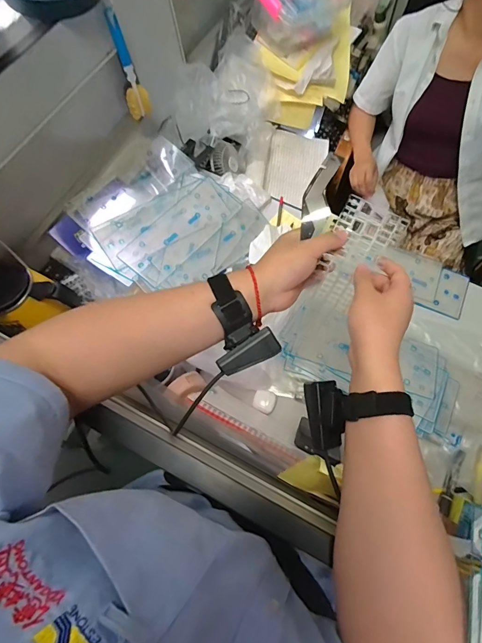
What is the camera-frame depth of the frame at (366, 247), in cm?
44.6
